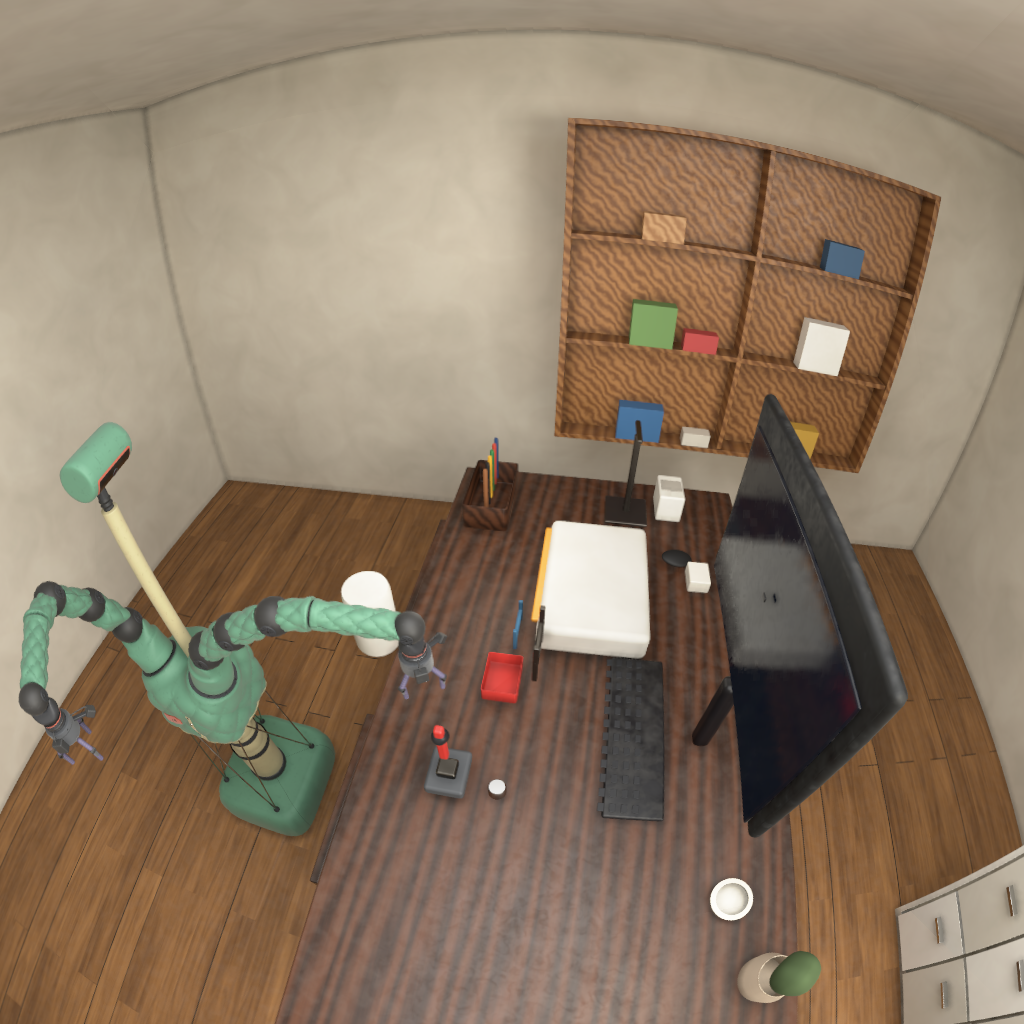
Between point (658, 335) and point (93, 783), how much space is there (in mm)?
3643

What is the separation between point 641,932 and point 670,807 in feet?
1.32

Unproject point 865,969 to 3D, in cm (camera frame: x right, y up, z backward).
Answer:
(152.1, -196.8, -130.2)

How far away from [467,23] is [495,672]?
2805 millimetres

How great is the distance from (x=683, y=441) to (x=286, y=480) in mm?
2954

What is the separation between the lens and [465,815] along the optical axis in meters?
1.38

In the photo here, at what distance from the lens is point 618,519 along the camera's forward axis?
2405 millimetres

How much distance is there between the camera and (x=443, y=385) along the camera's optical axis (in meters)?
3.20

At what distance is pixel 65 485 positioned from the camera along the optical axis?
94.8 centimetres

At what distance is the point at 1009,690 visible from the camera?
2.02 metres

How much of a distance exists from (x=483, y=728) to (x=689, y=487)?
2.34 m

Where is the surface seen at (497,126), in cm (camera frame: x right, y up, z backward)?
(-7.3, 194.1, -218.6)

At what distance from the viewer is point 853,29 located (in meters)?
1.00

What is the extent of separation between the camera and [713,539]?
2.32 m

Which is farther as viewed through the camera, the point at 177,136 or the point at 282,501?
the point at 282,501

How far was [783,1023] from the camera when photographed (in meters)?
0.80

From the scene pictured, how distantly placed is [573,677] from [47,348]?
3.13 m

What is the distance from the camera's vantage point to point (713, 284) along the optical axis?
7.039ft

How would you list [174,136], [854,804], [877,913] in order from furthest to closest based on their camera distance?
1. [174,136]
2. [854,804]
3. [877,913]

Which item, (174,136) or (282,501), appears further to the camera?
(282,501)

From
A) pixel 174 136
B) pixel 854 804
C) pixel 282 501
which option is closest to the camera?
pixel 854 804

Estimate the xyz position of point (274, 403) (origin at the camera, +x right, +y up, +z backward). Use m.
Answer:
(-1.686, 0.770, -3.461)

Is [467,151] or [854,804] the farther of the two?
[467,151]
